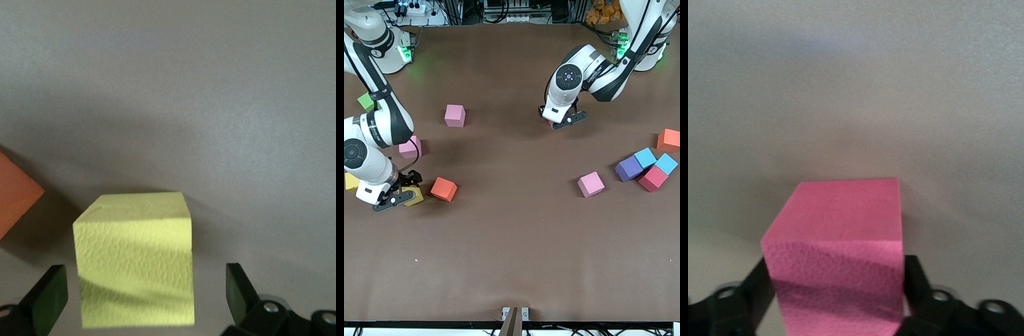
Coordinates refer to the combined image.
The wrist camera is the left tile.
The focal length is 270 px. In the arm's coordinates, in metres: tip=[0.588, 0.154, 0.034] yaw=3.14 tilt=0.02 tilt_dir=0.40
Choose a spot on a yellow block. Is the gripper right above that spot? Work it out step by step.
Yellow block: pixel (134, 267)
Where the gripper would land: (146, 267)
Offset right in the image ≈ -0.004 m
Offset up in the image ≈ 0.016 m
Image right, in the arm's axes = (cos(yaw), sin(yaw)) = (cos(3.14), sin(3.14)) = (-1.000, 0.002)
Image up, in the arm's axes = (-sin(yaw), cos(yaw)) = (-0.002, -1.000)
Move = offset right · image right + offset up · image up = -0.004 · (-1.000, 0.002) + 0.016 · (-0.002, -1.000) = (0.004, -0.016) m
Goal = tip + move = (0.588, 0.154) + (0.004, -0.016) = (0.592, 0.138) m
Length of the move = √(0.004² + (-0.016)²) = 0.016 m
Lined up (within 0.02 m)? 0.016 < 0.02, so yes
